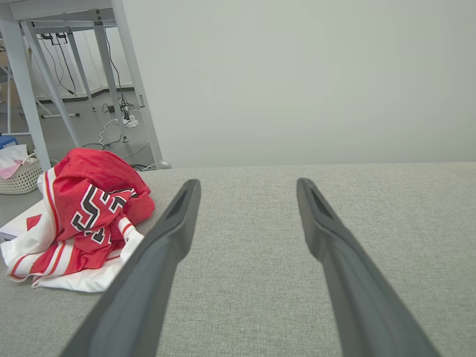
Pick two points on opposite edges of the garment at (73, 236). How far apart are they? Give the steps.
Physical span ≈ 16.8 cm
Endpoints: (46, 285), (119, 158)
Span in the image = √((119 − 46)² + (285 − 158)²) = 146 px
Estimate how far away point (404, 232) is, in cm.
28.8
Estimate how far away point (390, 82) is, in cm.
57.8
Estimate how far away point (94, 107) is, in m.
2.385
